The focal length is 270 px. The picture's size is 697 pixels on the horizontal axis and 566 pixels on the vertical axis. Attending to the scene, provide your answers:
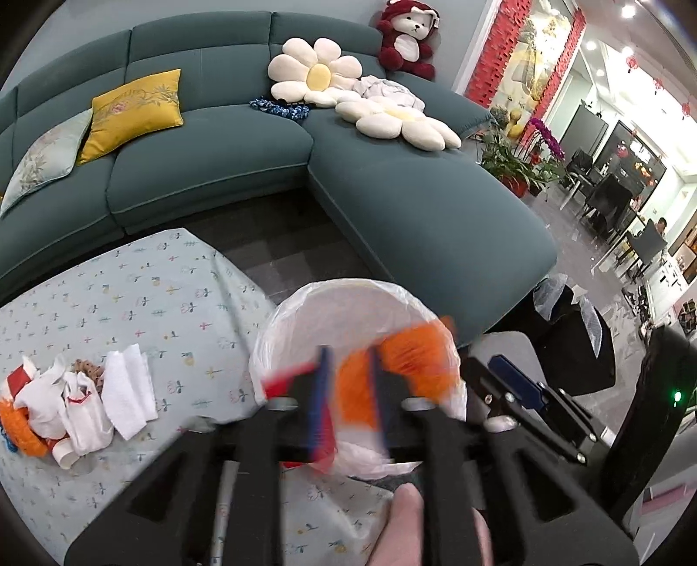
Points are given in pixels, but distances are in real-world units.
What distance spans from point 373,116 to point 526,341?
0.880 meters

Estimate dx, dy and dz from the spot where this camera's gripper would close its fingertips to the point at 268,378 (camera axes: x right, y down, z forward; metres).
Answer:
(-0.077, 0.056, 0.107)

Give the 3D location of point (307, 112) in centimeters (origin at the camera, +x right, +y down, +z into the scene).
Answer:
(-17.0, -68.8, 91.3)

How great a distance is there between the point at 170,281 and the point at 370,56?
5.350 ft

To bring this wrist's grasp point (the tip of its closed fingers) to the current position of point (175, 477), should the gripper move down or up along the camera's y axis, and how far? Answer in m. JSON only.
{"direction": "down", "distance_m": 0.019}

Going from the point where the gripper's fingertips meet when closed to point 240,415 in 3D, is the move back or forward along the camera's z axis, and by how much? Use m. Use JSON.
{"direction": "forward", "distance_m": 0.116}

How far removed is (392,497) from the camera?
306mm

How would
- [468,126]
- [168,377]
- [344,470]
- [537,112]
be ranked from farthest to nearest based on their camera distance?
[537,112], [468,126], [168,377], [344,470]

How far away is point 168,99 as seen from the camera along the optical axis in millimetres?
623

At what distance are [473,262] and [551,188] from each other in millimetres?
4200

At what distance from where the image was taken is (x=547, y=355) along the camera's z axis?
701mm

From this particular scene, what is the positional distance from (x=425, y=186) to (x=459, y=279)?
29.8cm

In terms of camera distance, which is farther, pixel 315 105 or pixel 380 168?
pixel 315 105

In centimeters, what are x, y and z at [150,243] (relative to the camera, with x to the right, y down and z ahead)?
(-32.8, -6.5, 35.1)

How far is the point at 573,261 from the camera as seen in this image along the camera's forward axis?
1904mm

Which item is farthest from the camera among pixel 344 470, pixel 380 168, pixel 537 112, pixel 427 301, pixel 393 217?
pixel 537 112

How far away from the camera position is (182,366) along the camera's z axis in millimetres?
260

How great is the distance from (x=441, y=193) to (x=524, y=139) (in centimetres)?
215.7

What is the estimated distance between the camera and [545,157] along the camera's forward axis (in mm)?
2006

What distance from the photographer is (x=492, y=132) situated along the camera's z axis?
4.350 ft

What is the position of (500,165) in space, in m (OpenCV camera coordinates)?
(0.935, -0.729, 1.362)

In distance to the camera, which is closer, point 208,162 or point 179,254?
point 179,254

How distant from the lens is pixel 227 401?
0.252 metres

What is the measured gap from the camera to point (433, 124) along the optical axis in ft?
2.880

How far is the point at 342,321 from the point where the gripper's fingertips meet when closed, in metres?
0.287

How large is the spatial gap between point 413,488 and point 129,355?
1.325 ft

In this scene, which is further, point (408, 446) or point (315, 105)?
point (315, 105)
